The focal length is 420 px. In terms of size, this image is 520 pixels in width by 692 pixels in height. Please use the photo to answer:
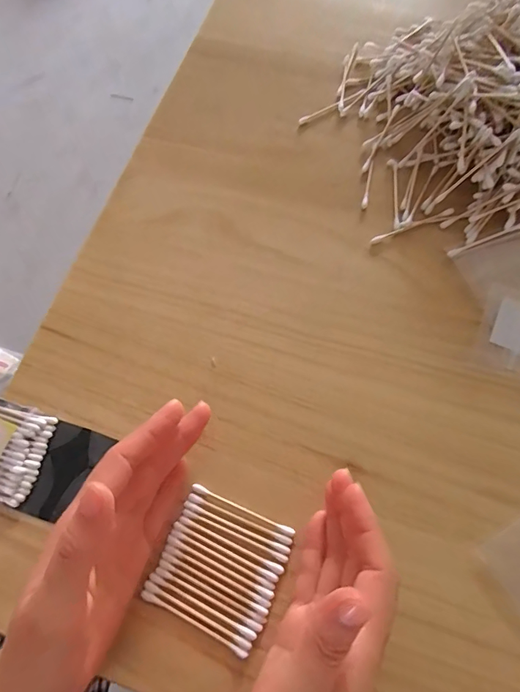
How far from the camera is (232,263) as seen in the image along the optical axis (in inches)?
12.54

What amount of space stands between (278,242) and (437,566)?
0.24 metres

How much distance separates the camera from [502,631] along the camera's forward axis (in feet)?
0.76

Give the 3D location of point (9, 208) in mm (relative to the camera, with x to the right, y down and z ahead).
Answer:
(-561, -308, 935)

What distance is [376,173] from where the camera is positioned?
0.34 metres

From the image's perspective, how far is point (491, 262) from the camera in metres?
0.31

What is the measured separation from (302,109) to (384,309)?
20.0cm

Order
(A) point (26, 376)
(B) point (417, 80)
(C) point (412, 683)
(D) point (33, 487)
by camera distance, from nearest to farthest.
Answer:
1. (C) point (412, 683)
2. (D) point (33, 487)
3. (A) point (26, 376)
4. (B) point (417, 80)

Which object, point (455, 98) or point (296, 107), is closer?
point (455, 98)

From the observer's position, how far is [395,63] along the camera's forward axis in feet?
1.22

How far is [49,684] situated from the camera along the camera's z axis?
0.555ft

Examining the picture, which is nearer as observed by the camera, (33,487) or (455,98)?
(33,487)

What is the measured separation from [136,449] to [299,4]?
0.46 metres

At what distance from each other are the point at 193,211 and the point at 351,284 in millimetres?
139

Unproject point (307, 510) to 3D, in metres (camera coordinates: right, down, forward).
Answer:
(0.029, 0.101, 0.256)

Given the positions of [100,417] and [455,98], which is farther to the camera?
[455,98]

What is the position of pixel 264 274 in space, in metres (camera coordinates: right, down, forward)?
(0.003, -0.054, 0.316)

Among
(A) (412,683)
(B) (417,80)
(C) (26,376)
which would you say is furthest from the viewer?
(B) (417,80)

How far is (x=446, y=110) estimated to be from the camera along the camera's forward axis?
320 millimetres

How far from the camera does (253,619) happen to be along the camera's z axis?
0.24 metres

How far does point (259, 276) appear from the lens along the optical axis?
0.32 meters

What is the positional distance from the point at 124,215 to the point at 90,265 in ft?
0.16

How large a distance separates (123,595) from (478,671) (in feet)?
0.65
